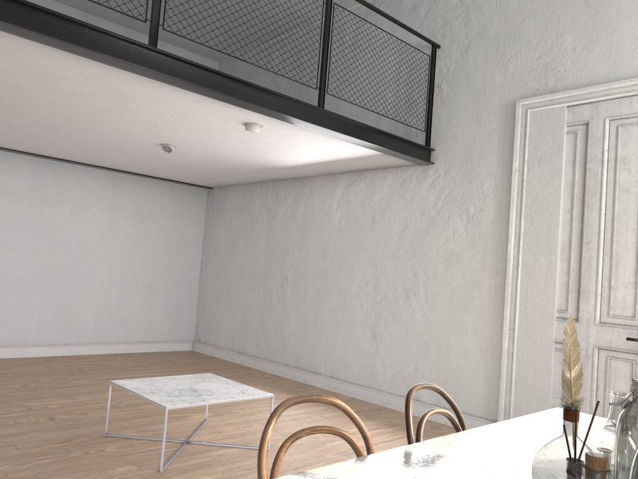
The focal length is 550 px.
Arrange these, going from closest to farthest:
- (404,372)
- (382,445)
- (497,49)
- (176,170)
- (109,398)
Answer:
(109,398), (382,445), (497,49), (404,372), (176,170)

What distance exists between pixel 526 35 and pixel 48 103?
406cm

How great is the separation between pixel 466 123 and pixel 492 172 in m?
0.58

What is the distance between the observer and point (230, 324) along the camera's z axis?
7.71 m

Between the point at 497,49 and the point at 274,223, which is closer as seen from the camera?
the point at 497,49

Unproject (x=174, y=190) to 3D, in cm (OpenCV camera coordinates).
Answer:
(-212, -79, 810)

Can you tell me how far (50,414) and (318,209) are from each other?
3.54 meters

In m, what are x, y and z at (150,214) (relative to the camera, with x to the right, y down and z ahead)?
(-2.39, -0.42, 7.84)

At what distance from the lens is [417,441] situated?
70.6 inches

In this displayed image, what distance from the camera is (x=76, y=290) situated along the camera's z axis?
716cm

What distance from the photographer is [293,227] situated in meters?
6.92

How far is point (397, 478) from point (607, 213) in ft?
11.9

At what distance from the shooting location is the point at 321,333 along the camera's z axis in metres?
6.38

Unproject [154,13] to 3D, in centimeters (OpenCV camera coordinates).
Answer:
(-102, -144, 344)

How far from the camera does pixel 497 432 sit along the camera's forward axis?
1.92 m

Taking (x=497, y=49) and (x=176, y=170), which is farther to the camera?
(x=176, y=170)

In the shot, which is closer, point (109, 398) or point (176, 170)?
point (109, 398)

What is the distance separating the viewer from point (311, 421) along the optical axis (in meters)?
4.82

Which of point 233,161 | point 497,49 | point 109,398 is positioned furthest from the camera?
point 233,161

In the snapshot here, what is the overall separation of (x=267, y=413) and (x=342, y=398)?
1.13m

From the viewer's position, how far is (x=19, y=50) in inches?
129

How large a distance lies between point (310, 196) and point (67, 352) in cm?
370

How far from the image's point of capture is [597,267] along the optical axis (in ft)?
14.0
